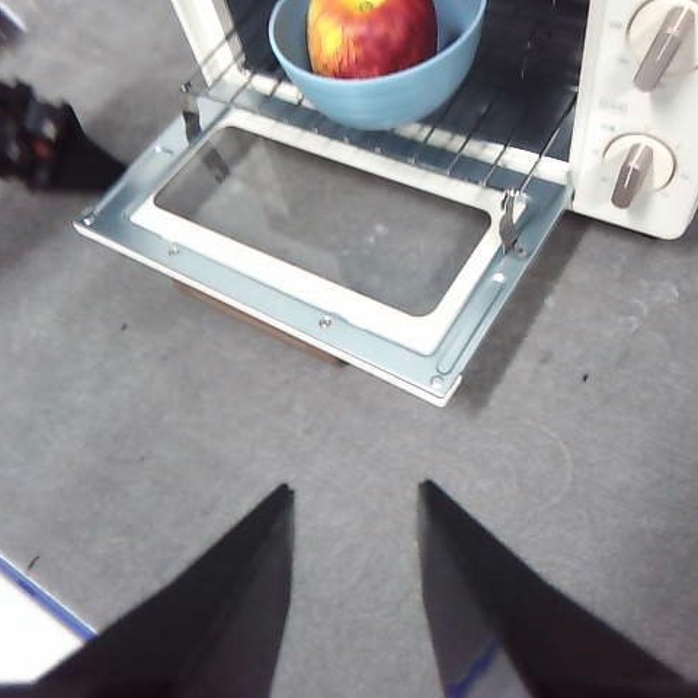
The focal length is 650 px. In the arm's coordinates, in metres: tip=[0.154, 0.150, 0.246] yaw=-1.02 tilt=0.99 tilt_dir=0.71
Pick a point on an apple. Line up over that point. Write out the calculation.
Apple: pixel (371, 35)
Where the gripper would land: (461, 681)
Offset right in the image ≈ -0.009 m
Offset up in the image ≈ 0.289 m
Image right, in the arm's axes = (cos(yaw), sin(yaw)) = (cos(-1.02), sin(-1.02)) = (0.523, -0.852)
Image up, in the arm's axes = (-sin(yaw), cos(yaw)) = (0.852, 0.523)
Move = offset right × image right + offset up × image up = -0.009 × (0.523, -0.852) + 0.289 × (0.852, 0.523) = (0.242, 0.159) m
New position = tip + move = (0.154, 0.150) + (0.242, 0.159) = (0.396, 0.309) m
Length of the move = √(0.242² + 0.159²) = 0.290 m
Already lined up (within 0.02 m)? 0.290 ≥ 0.02, so no
